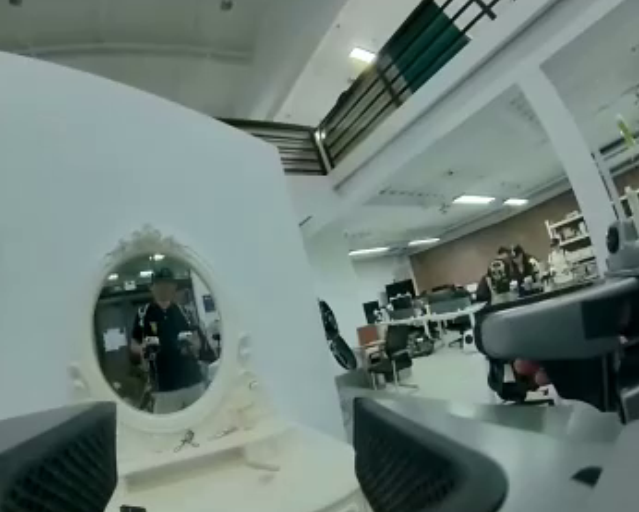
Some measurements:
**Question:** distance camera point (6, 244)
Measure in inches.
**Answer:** 23.8 inches

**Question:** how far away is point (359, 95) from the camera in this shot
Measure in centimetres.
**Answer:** 378.7 centimetres

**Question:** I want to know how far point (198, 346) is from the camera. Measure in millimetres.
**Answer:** 948 millimetres

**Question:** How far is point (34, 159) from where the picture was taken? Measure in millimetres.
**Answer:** 728 millimetres

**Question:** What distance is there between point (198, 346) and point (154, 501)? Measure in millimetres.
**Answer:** 550 millimetres

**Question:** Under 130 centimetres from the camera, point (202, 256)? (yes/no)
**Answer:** yes

